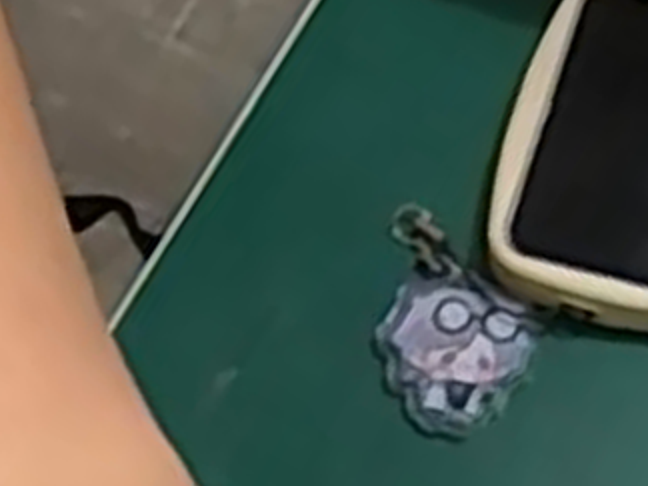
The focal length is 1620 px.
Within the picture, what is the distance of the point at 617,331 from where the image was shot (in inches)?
12.70

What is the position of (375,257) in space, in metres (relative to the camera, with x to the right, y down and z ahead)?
(0.011, 0.003, 0.338)

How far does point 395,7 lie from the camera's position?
37.1 centimetres

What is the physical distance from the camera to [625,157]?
0.335 meters

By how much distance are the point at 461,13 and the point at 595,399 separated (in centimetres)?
10.0

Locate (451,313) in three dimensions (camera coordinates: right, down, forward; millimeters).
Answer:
(26, 14, 327)

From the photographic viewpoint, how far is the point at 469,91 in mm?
353

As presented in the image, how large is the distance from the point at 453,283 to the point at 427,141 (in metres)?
0.035

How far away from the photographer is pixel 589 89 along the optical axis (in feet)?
1.131

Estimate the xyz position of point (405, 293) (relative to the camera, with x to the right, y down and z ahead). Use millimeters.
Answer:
(16, 10, 330)

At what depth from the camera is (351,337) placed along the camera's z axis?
1.089 ft

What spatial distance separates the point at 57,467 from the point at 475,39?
183 millimetres

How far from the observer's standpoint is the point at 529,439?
315 millimetres

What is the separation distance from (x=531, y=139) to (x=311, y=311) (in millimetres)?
59

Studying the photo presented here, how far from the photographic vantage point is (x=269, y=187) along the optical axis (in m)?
0.347

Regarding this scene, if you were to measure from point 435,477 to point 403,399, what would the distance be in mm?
17

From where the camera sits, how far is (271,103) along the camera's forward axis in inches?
13.87
